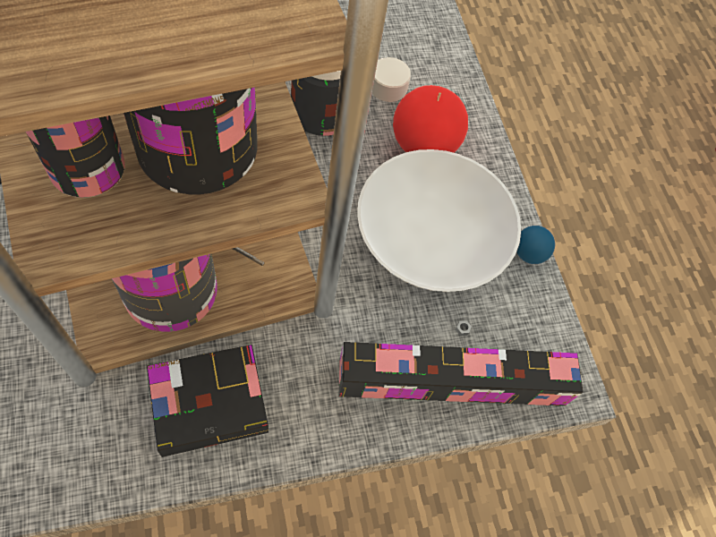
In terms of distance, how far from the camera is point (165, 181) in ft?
1.570

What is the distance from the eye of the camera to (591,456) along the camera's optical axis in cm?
154.5

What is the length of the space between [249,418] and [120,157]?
0.785 feet

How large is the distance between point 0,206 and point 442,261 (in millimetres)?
445

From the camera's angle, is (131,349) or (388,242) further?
(388,242)

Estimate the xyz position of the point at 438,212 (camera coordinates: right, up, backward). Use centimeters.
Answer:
(8.5, 5.9, -71.5)

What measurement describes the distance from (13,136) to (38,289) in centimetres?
13.1

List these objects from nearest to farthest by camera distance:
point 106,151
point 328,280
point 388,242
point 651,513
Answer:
1. point 106,151
2. point 328,280
3. point 388,242
4. point 651,513

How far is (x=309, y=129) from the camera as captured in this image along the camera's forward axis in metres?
0.738

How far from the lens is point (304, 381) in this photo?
2.031 ft

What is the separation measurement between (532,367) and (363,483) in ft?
3.125

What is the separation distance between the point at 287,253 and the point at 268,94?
174 millimetres

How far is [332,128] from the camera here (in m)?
0.735

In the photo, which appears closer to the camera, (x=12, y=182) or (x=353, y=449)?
(x=12, y=182)

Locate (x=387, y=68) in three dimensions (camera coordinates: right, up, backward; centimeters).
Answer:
(3.3, 22.9, -77.3)

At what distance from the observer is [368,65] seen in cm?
35.4

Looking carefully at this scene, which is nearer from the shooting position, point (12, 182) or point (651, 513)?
point (12, 182)

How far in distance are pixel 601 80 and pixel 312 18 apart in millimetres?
1957

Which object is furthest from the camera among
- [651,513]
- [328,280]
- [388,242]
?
[651,513]

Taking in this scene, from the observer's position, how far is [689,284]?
1788 millimetres

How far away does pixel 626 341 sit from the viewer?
1.690 metres

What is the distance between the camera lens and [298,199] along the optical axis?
503 millimetres

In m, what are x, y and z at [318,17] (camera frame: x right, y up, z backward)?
(-0.022, 0.136, -0.365)
